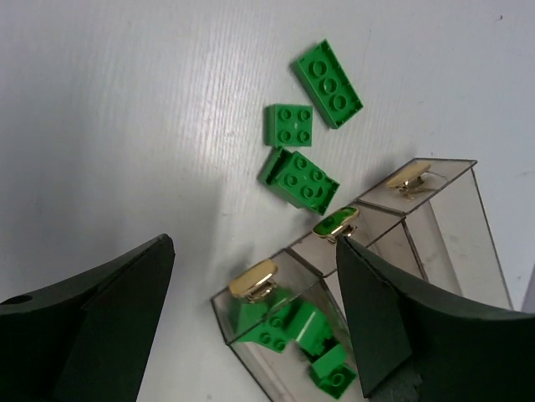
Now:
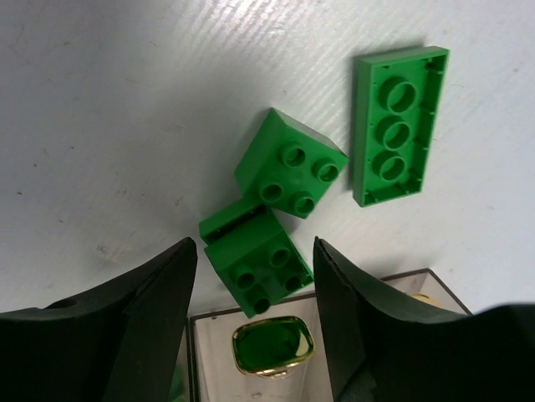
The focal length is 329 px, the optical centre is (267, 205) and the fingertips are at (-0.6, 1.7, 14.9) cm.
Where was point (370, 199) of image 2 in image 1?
[339, 123]
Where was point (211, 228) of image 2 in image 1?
[266, 174]
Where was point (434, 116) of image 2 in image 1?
[341, 67]
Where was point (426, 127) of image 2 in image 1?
[342, 74]
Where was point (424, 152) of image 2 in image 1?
[350, 86]
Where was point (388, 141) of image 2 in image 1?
[329, 90]
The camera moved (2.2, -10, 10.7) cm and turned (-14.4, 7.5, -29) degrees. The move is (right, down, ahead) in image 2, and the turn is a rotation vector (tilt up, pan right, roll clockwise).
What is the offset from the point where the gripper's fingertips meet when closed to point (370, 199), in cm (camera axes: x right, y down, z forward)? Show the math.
Match in image 1: (339, 123)
Lens distortion: small
Corrected for the turn = (339, 123) rotated by (14.4, -7.5, 29) degrees = (354, 74)
Parallax in y = 74 - 199 = -125 px
Pixels from centre = 74 - 205 = -131 px
Depth = (focal length * move down - pixels from centre * move ahead) / parallax = (329 * (-10) - (-131) * 10.7) / (-125) = (-3290 - (-1401.7)) / (-125) = -1888.3 / (-125) = 15.1 cm
Right of the camera = (x - centre x) * depth / focal length = (370 - 267) * 15.1 / 329 = 4.7 cm
Down from the camera = (y - centre y) * depth / focal length = (199 - 205) * 15.1 / 329 = -0.3 cm
From the fingertips = (right, down, depth) - fingertips = (4.7, -0.3, 15.1) - (-0.6, 1.7, 14.9) = (5.3, -2.0, 0.2) cm
Between the fingers? no
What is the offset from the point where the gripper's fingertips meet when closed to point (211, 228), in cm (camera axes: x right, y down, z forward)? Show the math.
Match in image 1: (266, 174)
Lens distortion: small
Corrected for the turn = (266, 174) rotated by (14.4, -7.5, 29) degrees = (261, 82)
Parallax in y = 82 - 228 = -146 px
Pixels from centre = 82 - 205 = -123 px
Depth = (focal length * move down - pixels from centre * move ahead) / parallax = (329 * (-10) - (-123) * 10.7) / (-146) = (-3290 - (-1316.1)) / (-146) = -1973.9 / (-146) = 13.5 cm
Right of the camera = (x - centre x) * depth / focal length = (211 - 267) * 13.5 / 329 = -2.3 cm
Down from the camera = (y - centre y) * depth / focal length = (228 - 205) * 13.5 / 329 = 0.9 cm
From the fingertips = (right, down, depth) - fingertips = (-2.3, 0.9, 13.5) - (-0.6, 1.7, 14.9) = (-1.7, -0.8, -1.4) cm
Between the fingers? maybe
